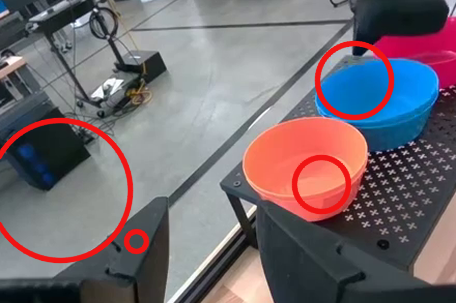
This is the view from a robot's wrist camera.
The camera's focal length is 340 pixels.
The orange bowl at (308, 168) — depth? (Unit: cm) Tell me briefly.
About 37.2 cm.

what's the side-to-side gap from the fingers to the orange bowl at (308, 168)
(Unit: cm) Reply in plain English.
Roughly 12.5 cm to the right for the orange bowl at (308, 168).

